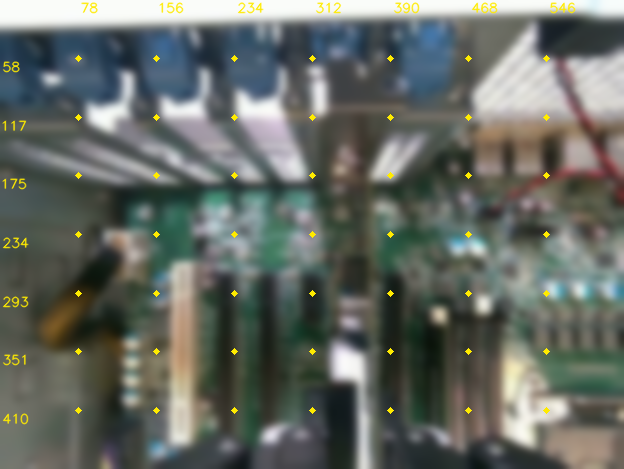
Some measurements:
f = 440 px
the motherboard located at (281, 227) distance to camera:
223 mm
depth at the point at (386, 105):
111 mm
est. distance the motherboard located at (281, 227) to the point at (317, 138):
94 mm
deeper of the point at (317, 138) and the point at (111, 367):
the point at (111, 367)
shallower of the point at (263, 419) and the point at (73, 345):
the point at (73, 345)
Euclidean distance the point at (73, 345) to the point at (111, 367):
53 mm
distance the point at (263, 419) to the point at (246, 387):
17 mm
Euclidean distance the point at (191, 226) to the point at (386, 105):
143 mm
